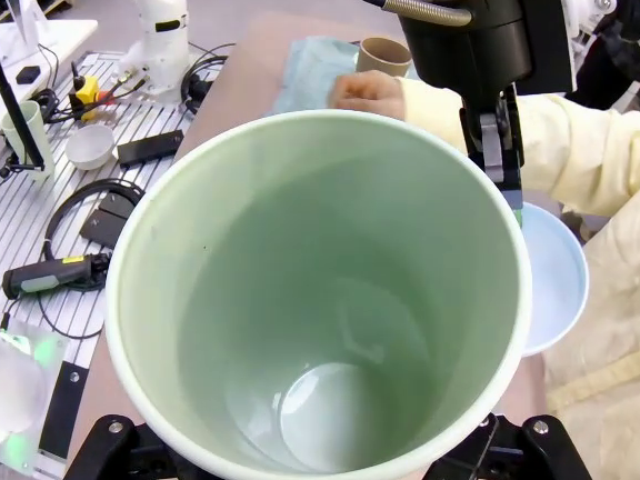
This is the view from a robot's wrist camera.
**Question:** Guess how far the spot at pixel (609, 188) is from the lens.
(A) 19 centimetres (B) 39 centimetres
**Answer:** B

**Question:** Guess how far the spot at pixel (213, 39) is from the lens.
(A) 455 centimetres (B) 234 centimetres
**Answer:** B

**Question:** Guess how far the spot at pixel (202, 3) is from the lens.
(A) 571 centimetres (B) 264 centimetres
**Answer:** B

